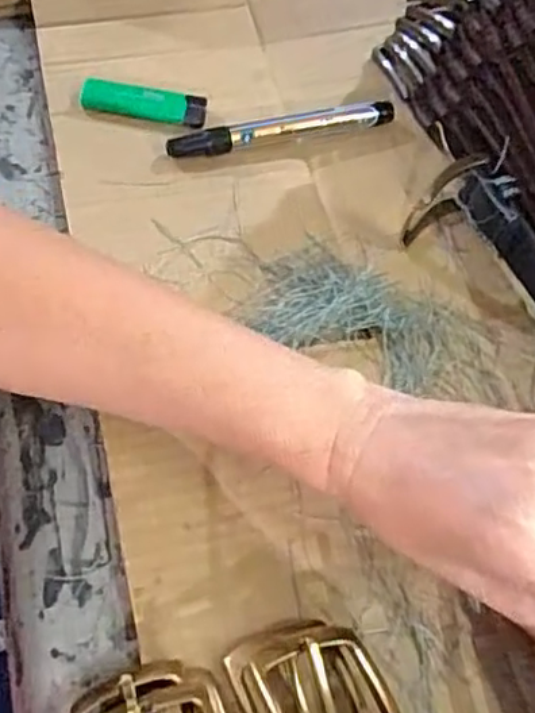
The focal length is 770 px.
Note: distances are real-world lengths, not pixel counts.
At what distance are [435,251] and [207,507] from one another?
20.0 cm

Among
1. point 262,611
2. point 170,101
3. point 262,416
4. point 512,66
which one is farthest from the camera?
point 170,101

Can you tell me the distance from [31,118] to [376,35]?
0.245 metres

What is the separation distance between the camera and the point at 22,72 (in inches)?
19.06

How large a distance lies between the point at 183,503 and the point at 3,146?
0.249m

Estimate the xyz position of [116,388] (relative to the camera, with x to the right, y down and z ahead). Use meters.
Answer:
(-0.062, 0.012, 0.312)

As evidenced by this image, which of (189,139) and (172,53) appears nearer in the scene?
(189,139)

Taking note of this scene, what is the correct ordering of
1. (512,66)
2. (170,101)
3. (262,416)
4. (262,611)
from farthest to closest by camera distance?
1. (170,101)
2. (512,66)
3. (262,611)
4. (262,416)

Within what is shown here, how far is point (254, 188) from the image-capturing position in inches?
17.74

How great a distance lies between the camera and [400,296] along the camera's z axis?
0.419 metres

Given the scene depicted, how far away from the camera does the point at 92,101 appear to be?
18.19 inches

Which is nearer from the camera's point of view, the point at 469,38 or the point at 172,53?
the point at 469,38

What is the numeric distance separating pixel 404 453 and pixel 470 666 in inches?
4.33

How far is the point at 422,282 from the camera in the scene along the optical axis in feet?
1.424

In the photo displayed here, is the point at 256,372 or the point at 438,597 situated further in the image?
the point at 438,597

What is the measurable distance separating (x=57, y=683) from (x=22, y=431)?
110mm

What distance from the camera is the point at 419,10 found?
0.479 meters

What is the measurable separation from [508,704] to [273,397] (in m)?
0.160

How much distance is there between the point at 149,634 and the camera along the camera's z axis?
0.326 metres

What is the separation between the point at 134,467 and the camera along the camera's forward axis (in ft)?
1.160

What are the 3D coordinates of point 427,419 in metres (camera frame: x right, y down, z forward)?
(0.059, 0.022, 0.303)

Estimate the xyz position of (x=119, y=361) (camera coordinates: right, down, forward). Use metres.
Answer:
(-0.059, 0.001, 0.305)

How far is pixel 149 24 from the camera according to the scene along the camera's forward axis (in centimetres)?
50.8
